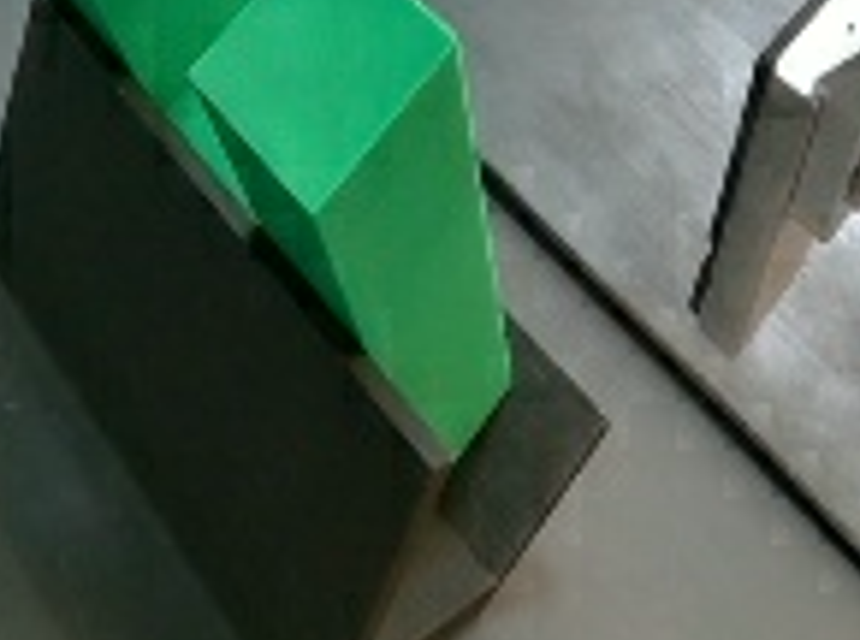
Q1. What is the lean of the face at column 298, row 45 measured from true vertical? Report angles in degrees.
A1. Approx. 38 deg.

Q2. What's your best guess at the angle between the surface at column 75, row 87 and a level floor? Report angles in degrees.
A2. Approx. 89 deg.

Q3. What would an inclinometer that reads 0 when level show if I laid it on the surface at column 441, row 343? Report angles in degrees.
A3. Approx. 89 deg.

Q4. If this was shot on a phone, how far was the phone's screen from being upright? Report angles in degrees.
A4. Approx. 25 deg.

